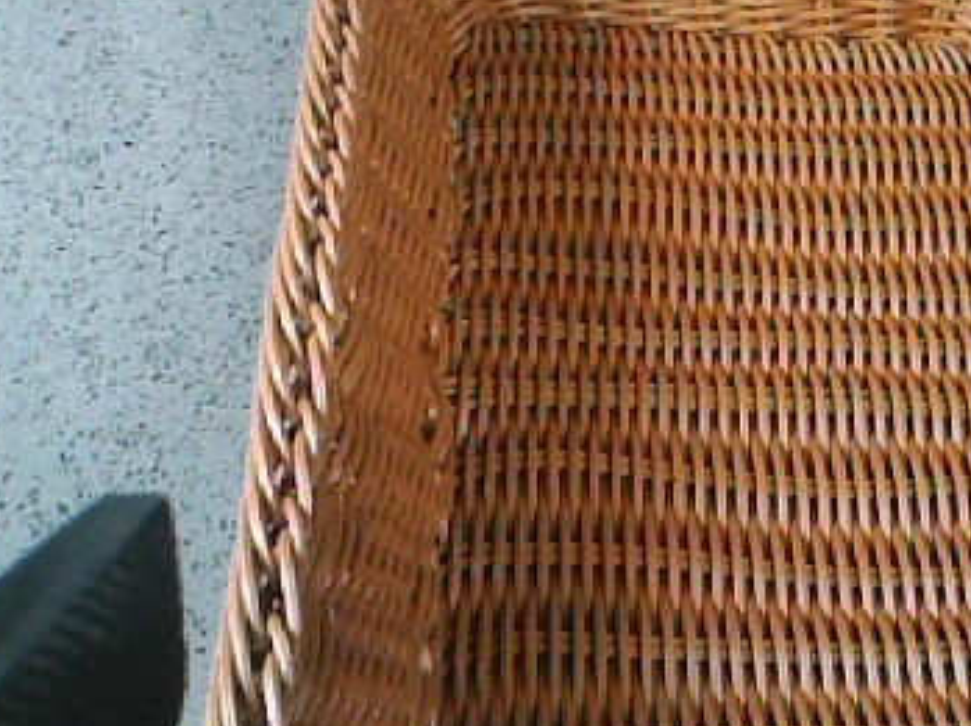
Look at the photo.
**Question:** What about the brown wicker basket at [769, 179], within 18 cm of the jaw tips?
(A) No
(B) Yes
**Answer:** (A) No

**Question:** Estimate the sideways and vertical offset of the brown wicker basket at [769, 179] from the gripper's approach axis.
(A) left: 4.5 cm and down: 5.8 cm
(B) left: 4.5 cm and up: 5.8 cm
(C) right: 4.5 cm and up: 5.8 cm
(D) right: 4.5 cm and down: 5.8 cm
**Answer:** (D) right: 4.5 cm and down: 5.8 cm

